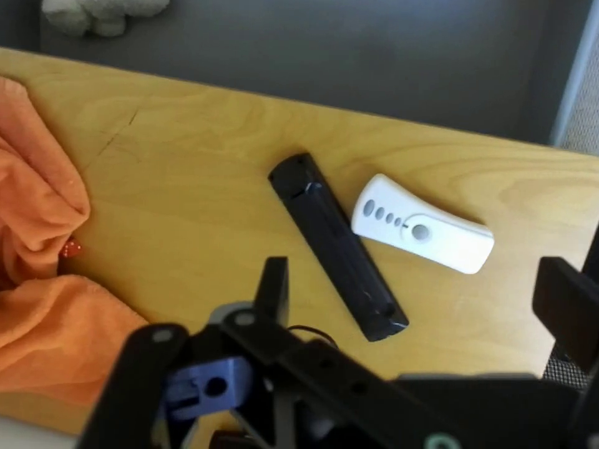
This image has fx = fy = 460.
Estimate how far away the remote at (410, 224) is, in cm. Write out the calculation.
Physical size: about 13.0 cm
Edge pixels: (359, 199), (484, 262)
Apparent size = sqrt((484 - 359)^2 + (262 - 199)^2) = 140 px
Depth = focal length * physical size / apparent size = 460 * 13.0 / 140 = 42.7 cm
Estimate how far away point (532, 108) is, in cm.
56.9
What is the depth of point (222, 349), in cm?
11.2
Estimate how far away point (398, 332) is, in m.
0.47
